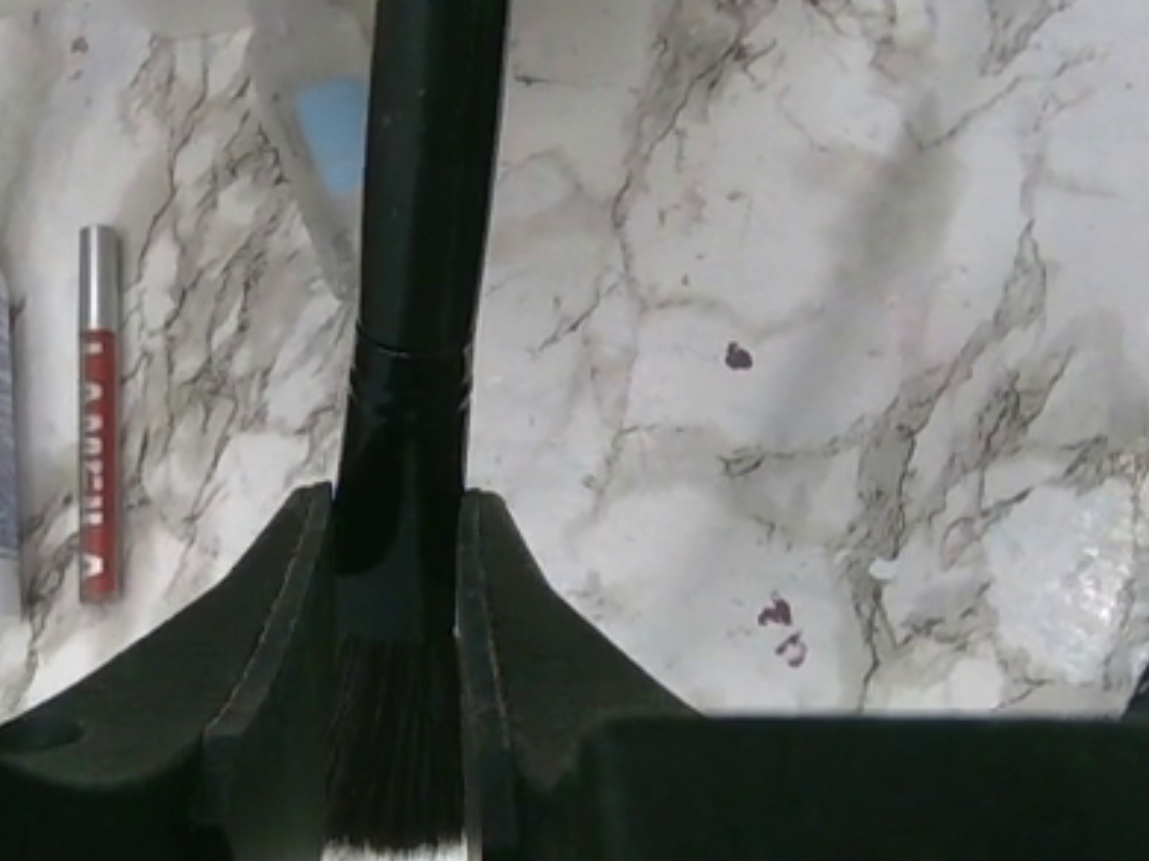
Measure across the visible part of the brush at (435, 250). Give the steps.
Real size ≈ 1.4 cm
Endpoints: (362, 246), (483, 253)
Apparent size = √((483 − 362)² + (253 − 246)²) = 121 px
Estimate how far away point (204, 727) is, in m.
0.07
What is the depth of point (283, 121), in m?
0.38
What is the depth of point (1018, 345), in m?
0.34
